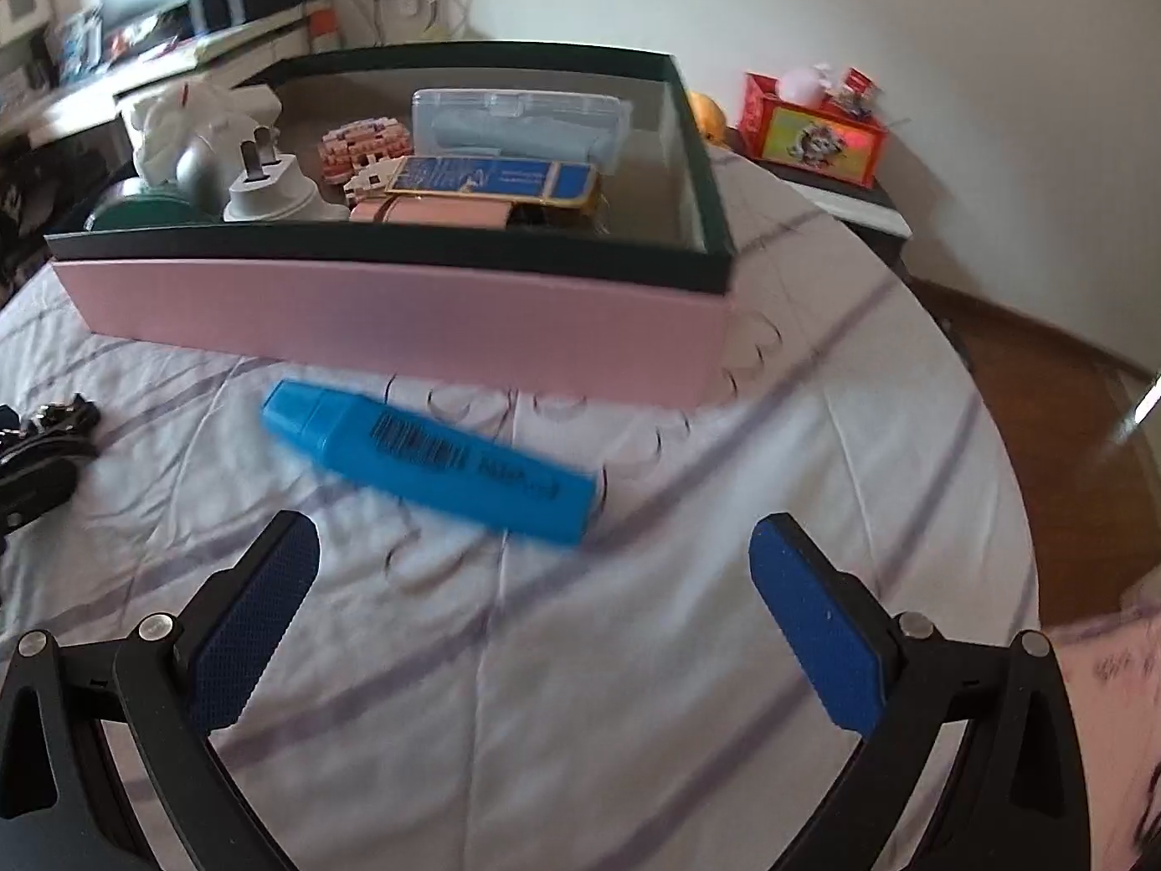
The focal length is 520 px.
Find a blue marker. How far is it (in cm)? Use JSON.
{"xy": [393, 450], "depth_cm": 13.3}
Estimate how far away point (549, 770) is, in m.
0.089
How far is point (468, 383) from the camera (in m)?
0.164
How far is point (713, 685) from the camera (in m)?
0.100
